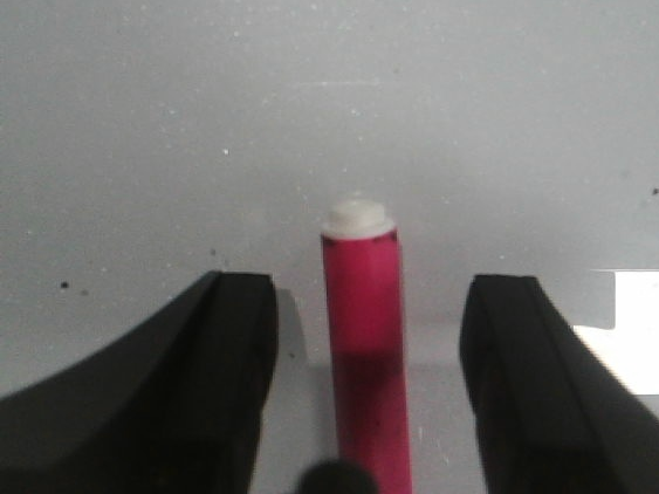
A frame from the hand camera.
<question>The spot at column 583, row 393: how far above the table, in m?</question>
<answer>0.049 meters.</answer>
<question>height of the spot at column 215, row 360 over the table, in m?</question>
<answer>0.044 meters.</answer>
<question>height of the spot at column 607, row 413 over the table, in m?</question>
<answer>0.054 meters.</answer>
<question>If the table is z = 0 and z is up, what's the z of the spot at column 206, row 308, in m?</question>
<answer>0.032 meters.</answer>
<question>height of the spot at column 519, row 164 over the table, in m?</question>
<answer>0.000 meters.</answer>
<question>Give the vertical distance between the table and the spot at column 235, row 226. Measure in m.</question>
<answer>0.000 meters.</answer>
